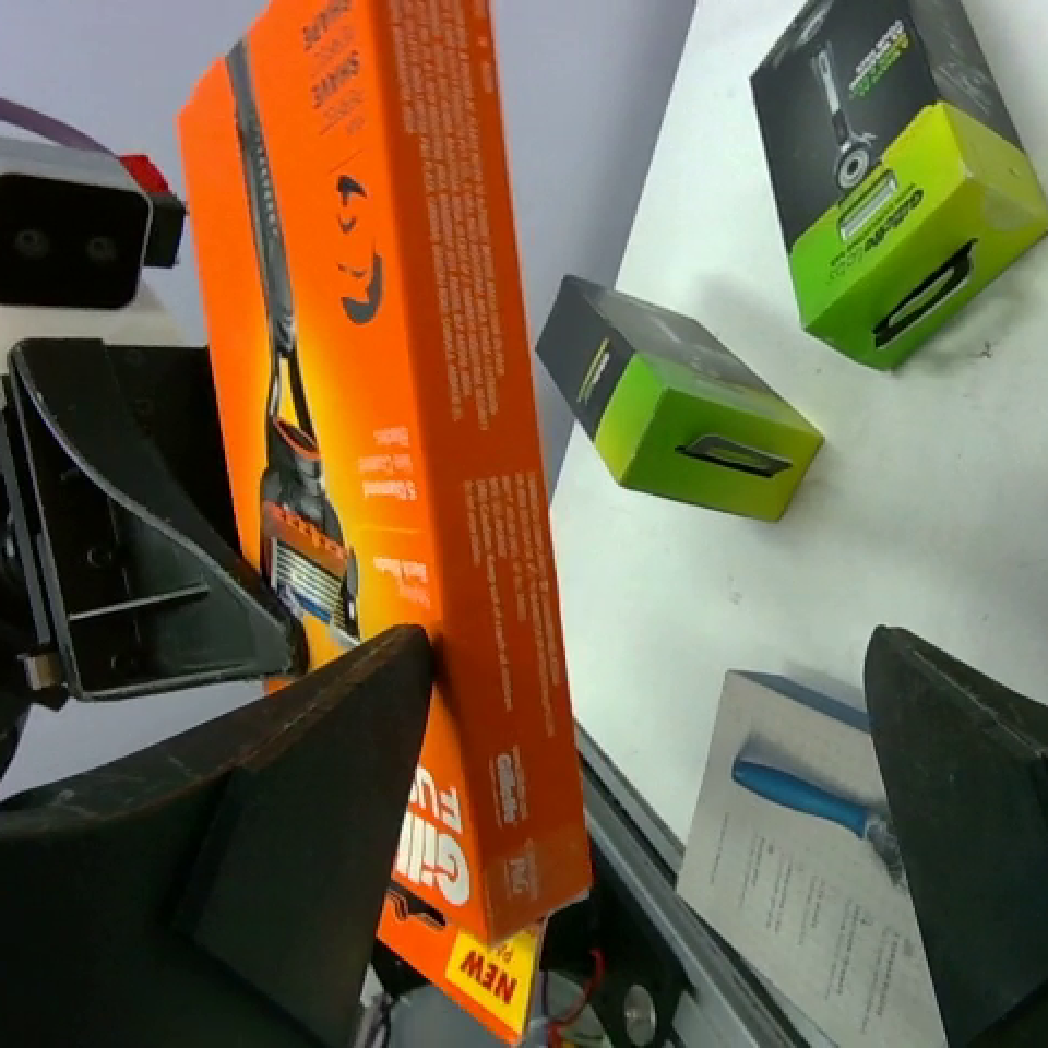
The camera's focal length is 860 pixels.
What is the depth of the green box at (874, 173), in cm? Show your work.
Physical size ≈ 10.6 cm
Edges: (779, 215), (1008, 116)
Size in the image = √((1008 - 779)² + (215 - 116)²) = 249 px
Distance from the camera = focal length · physical size / size in the image = 860 · 10.6 / 249 = 36.6 cm
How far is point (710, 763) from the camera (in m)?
0.410
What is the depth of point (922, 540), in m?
0.372
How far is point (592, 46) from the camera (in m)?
0.693
